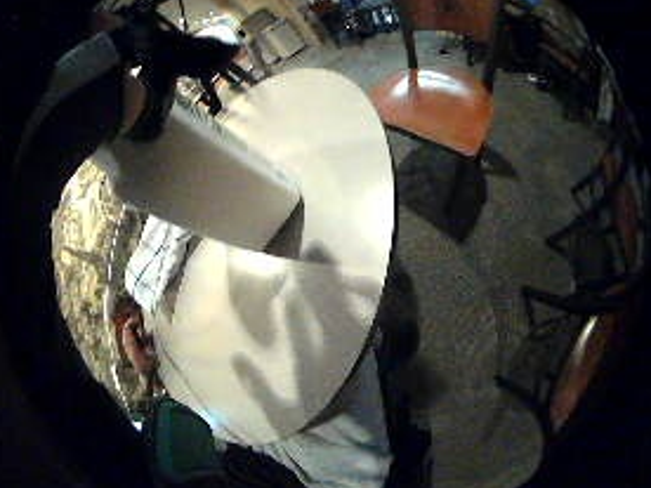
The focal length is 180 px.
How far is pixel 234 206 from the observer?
4.15 inches

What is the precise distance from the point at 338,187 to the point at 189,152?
104 millimetres

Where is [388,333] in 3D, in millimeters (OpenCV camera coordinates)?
(273, 403, 722)

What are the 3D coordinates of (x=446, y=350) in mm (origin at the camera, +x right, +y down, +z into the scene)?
(499, 456, 584)

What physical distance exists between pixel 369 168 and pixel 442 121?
471 millimetres

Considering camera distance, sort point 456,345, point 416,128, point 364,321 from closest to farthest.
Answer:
1. point 364,321
2. point 416,128
3. point 456,345

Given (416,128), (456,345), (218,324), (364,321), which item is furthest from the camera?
(456,345)

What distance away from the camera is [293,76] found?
0.775 ft

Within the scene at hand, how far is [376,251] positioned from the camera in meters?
0.112

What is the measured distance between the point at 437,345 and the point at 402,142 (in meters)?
1.085

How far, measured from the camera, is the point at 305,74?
0.719 feet

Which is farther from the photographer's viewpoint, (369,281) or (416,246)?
(416,246)

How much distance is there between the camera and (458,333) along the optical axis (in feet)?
1.903

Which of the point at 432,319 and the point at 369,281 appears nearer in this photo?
the point at 369,281

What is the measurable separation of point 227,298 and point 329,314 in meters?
0.115

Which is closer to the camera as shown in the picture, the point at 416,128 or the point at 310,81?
the point at 310,81

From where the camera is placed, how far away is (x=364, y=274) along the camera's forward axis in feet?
0.370

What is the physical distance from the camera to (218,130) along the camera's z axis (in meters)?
0.080

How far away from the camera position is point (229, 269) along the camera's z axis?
175 millimetres

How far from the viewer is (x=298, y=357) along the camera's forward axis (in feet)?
0.393

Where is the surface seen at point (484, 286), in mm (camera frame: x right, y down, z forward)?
(664, 195, 574)

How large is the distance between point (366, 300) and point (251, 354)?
0.116 m

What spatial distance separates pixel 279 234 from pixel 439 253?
30.64 inches
